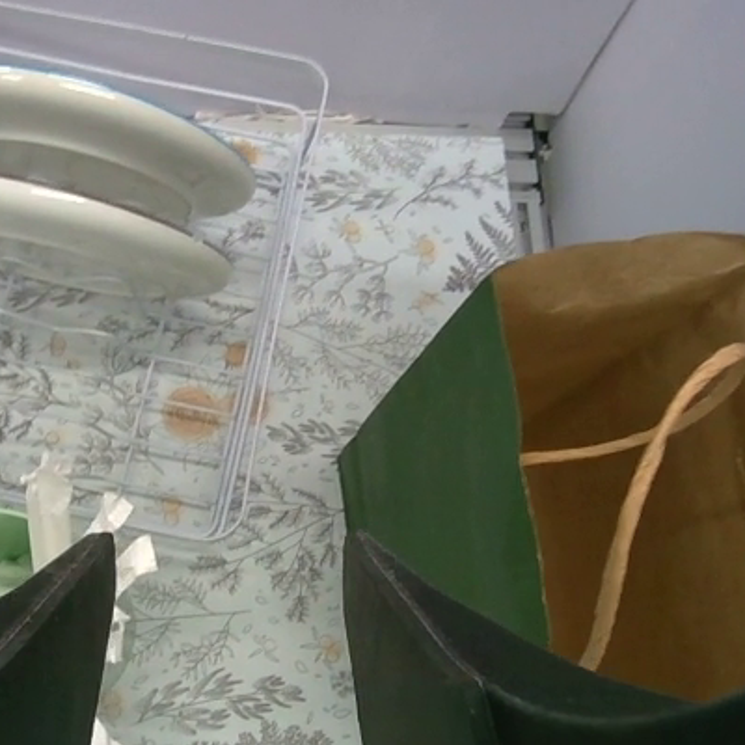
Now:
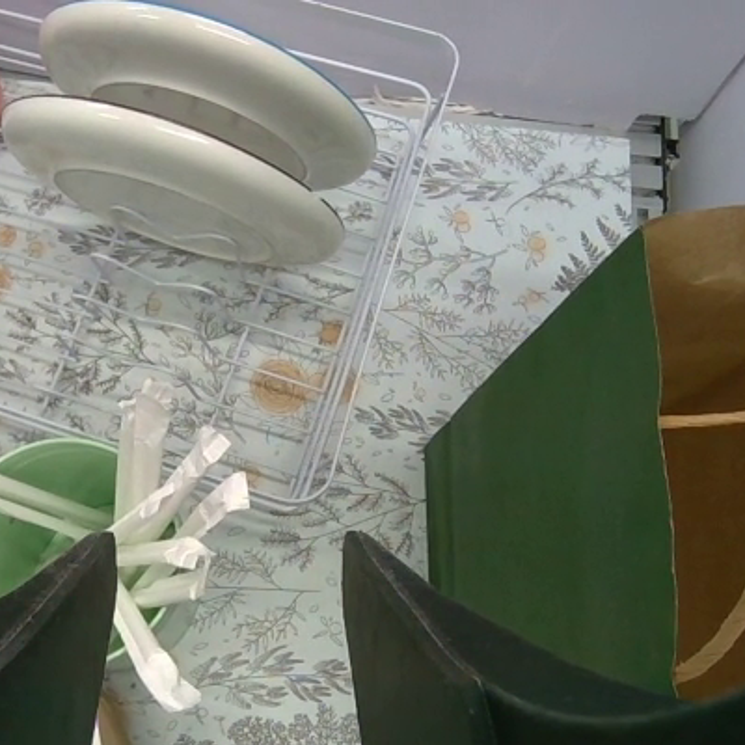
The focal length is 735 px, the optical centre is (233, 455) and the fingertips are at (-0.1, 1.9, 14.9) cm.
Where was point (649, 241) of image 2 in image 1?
[499, 287]
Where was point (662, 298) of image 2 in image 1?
[521, 332]
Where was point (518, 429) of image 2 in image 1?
[412, 452]
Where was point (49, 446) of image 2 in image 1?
out of view
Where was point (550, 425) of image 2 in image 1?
[437, 452]
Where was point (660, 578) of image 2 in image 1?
[535, 609]
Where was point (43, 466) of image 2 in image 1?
out of view
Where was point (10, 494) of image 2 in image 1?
out of view
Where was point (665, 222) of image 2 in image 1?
[513, 266]
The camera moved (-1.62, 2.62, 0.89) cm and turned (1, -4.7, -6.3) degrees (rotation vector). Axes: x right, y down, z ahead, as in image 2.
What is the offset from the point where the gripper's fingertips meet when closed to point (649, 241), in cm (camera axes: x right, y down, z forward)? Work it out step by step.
Same point in image 1: (499, 287)
Lens distortion: small
With the camera's turn undone = (499, 287) rotated by (-1, 4.7, 6.3) degrees = (585, 329)
Disparity in y = 329 - 241 = 88 px
Pixels from centre = 329 - 455 = -126 px
Depth = (focal length * move down - pixels from centre * move ahead) / disparity = (735 * 2.62 - (-126) * 0.89) / 88 = (1925.7 - (-112.14)) / 88 = 2037.84 / 88 = 23.2 cm
Right of the camera ~ 13.3 cm
Down from the camera ~ -6.8 cm
From the fingertips = (right, down, depth) - fingertips = (13.3, -6.8, 23.2) - (-0.1, 1.9, 14.9) = (13.4, -8.7, 8.3) cm
Would the fingertips close on that exact spot? no
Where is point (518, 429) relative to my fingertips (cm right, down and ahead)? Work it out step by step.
Same point in image 1: (412, 452)
Lens distortion: small
With the camera's turn undone = (412, 452) rotated by (-1, 4.7, 6.3) degrees = (476, 488)
Disparity in y = 488 - 429 = 59 px
Pixels from centre = 488 - 455 = 33 px
Depth = (focal length * move down - pixels from centre * move ahead) / disparity = (735 * 2.62 - 33 * 0.89) / 59 = (1925.7 - 29.37) / 59 = 1896.33 / 59 = 32.1 cm
Right of the camera = (x - centre x) * depth / focal length = (518 - 233) * 32.1 / 735 = 12.4 cm
Down from the camera = (y - centre y) * depth / focal length = (429 - 455) * 32.1 / 735 = -1.1 cm
From the fingertips = (right, down, depth) - fingertips = (12.4, -1.1, 32.1) - (-0.1, 1.9, 14.9) = (12.5, -3.0, 17.2) cm
Would the fingertips close on that exact spot? no
